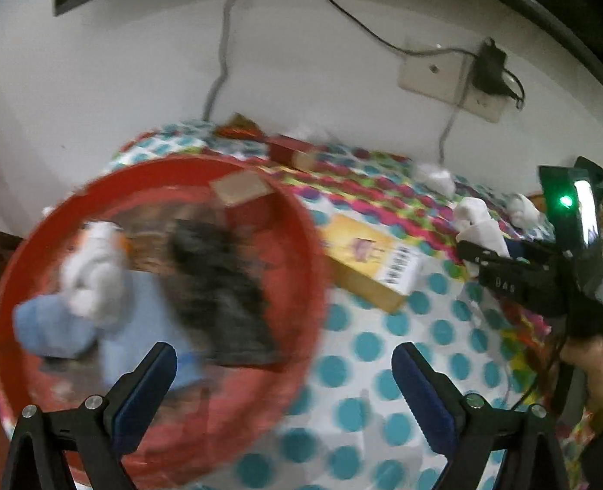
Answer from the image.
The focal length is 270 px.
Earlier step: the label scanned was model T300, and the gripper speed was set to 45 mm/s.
**Question:** Which of these is closer to the viewer: the spot at pixel column 156, row 193 or the white sock at column 97, row 274? Return JSON.
**Answer:** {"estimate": "white sock at column 97, row 274"}

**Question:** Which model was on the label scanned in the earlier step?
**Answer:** The label scanned was model T300.

**Question:** Any idea how far the round red tray at column 312, row 252 is from the point at column 221, row 287, in centimetres? Return JSON.
**Answer:** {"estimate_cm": 7.0}

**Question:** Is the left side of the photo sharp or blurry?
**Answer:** Blurry

**Question:** How far away from the viewer does the round red tray at column 312, row 252 sit, in centimetres? Return JSON.
**Answer:** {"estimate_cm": 19.5}

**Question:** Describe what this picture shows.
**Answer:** A gripper's open jaws are over a table with a patterned cover, where a round container holds cloth-like items and a small box, with more boxes and white bundles lying nearby and another robotic gripper at the right.

**Question:** What's the camera depth reading for the cardboard box at column 242, row 187, in centimetres? Return JSON.
**Answer:** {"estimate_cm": 22.8}

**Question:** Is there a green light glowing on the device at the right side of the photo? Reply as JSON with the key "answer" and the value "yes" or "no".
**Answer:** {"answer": "yes"}

